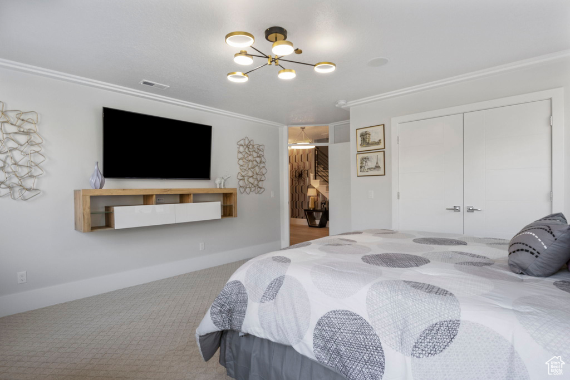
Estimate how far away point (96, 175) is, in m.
3.227
